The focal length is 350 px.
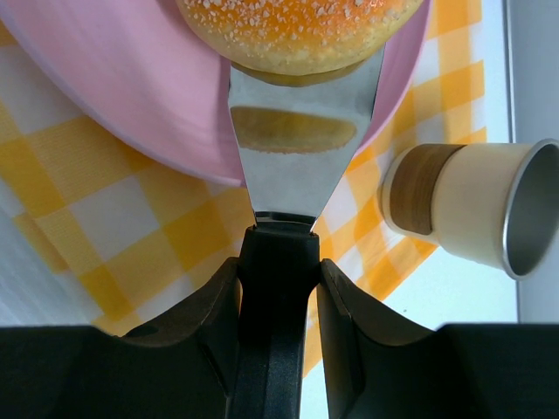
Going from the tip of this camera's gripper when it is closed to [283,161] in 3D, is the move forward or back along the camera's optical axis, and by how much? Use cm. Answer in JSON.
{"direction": "back", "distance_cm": 2.0}

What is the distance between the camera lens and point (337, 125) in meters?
0.128

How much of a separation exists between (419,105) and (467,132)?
0.060 m

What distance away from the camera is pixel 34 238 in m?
0.124

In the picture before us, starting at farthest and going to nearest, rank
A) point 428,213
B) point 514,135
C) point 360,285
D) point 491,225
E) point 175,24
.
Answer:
point 514,135 > point 360,285 > point 428,213 > point 491,225 > point 175,24

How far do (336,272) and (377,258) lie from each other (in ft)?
0.410

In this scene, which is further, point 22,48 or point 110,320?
point 110,320

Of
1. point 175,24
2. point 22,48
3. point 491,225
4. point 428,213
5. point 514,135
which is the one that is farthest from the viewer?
point 514,135

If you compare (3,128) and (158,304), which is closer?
(3,128)

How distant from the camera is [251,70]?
0.403 ft

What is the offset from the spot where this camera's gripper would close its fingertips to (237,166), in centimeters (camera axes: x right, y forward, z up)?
(-1.8, 0.0, 4.2)

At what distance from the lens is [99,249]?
131mm

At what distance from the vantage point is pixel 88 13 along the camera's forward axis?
0.116 meters

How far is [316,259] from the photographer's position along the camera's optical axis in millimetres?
130

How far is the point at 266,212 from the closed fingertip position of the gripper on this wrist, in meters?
0.028

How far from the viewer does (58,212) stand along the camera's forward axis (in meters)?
0.120

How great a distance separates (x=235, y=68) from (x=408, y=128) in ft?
0.482

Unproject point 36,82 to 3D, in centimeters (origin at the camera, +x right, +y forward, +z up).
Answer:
(-8.0, 10.9, 4.2)

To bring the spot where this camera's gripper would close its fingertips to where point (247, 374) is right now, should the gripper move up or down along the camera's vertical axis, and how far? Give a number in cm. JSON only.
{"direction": "down", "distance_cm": 3.6}

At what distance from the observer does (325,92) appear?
12.4 cm

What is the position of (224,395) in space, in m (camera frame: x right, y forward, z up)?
(-0.017, 0.098, -0.052)

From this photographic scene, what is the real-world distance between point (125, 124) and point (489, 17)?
29.3 centimetres

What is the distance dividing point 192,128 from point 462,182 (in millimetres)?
144

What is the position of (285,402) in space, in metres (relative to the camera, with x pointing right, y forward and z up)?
(0.000, 0.120, -0.067)

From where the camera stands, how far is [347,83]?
123mm

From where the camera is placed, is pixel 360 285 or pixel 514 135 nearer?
pixel 360 285
